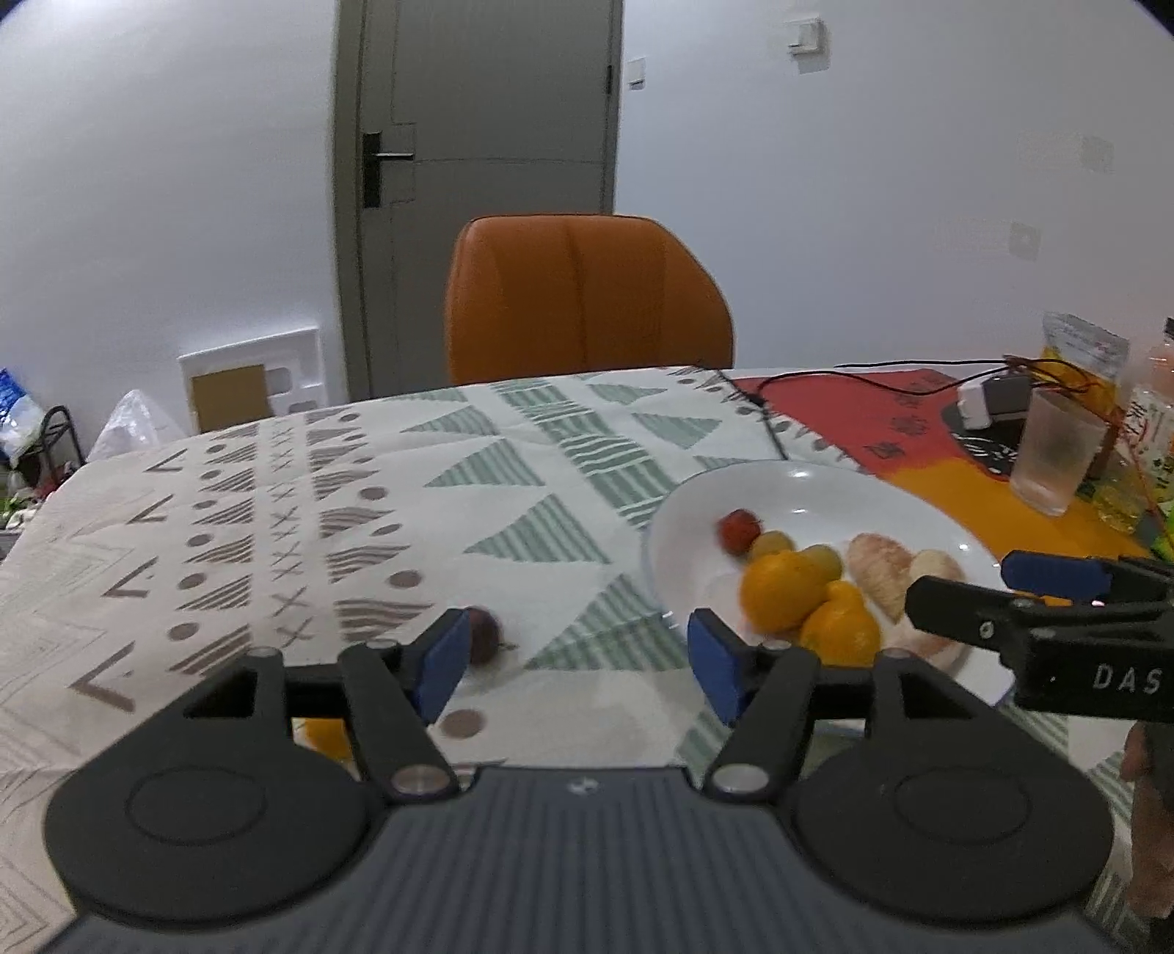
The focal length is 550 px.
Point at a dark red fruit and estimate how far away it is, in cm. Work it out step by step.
Pixel: (739, 528)
Opposite edges: (724, 549), (751, 512)
Apparent size = √((751 − 724)² + (549 − 512)²) = 46 px
Physical size ≈ 2.5 cm
Depth = focal length × physical size / apparent size = 550 × 2.5 / 46 = 29.9 cm
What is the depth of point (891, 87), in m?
0.646
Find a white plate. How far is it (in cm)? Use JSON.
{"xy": [808, 501], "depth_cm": 31.5}
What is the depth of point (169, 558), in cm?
26.5
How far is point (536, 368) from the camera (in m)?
0.740
